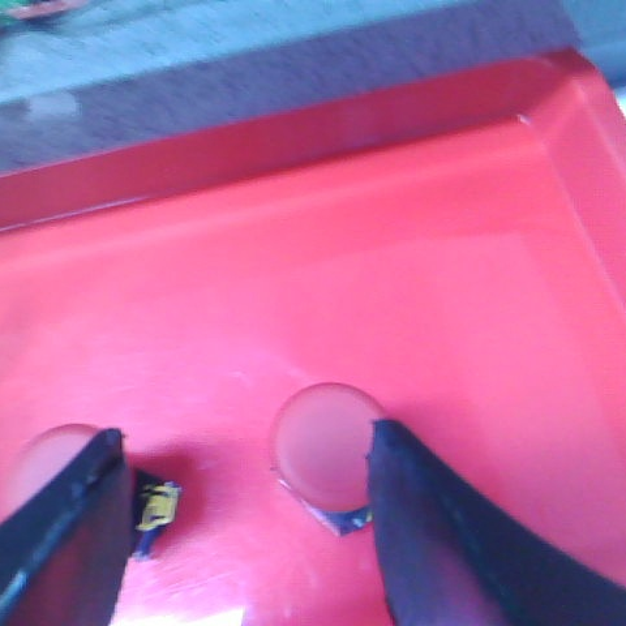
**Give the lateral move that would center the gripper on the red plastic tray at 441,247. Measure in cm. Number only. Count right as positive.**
+9

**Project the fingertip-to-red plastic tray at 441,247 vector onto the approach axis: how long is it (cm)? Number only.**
19

